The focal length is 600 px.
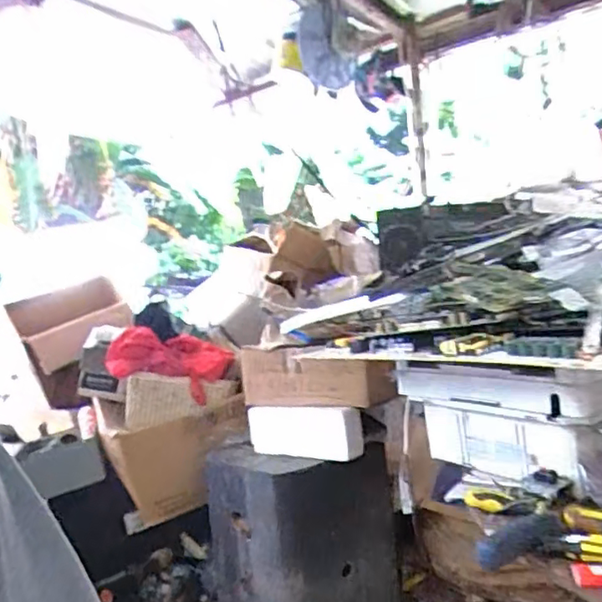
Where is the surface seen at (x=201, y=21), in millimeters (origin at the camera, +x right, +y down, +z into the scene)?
(-376, -1062, 2261)

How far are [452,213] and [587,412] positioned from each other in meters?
0.980

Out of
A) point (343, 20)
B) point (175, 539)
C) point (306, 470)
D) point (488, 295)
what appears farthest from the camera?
point (343, 20)

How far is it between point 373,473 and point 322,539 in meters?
0.164

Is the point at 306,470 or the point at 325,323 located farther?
the point at 306,470

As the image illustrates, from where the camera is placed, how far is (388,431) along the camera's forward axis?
49.09 inches

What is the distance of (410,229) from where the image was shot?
5.300 feet

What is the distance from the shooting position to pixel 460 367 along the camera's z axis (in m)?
0.754

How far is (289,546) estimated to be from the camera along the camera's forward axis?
115.0cm

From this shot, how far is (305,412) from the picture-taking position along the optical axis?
120.2 cm

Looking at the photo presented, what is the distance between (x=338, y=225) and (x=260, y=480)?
89.6 cm

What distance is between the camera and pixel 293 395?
1.230m

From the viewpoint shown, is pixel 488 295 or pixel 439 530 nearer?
pixel 488 295

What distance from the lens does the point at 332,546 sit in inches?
45.69

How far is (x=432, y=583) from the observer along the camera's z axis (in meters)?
1.386

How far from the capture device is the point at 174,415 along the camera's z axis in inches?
54.18

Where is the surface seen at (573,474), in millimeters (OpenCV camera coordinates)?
(302, 192, 658)

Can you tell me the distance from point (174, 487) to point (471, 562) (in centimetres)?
68.0

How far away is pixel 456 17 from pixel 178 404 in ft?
6.111

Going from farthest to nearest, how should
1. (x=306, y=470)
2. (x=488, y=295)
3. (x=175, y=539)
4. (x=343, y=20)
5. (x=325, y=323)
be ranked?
(x=343, y=20), (x=175, y=539), (x=306, y=470), (x=325, y=323), (x=488, y=295)

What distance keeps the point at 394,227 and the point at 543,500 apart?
42.98 inches

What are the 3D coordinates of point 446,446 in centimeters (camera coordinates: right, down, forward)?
(20.0, 20.0, 82.1)

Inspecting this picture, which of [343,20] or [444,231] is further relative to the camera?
[343,20]
